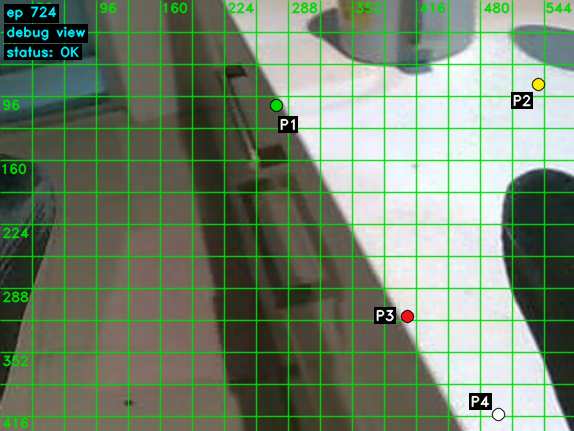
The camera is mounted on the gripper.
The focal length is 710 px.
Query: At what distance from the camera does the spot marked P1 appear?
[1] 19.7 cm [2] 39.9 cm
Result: 2
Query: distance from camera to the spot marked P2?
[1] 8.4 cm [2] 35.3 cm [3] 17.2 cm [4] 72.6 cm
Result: 2
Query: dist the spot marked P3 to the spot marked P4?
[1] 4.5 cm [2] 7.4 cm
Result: 1
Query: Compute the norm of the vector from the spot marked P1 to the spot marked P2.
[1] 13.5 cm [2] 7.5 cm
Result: 1
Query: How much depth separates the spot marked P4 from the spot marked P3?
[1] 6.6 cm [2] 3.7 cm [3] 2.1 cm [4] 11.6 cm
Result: 2
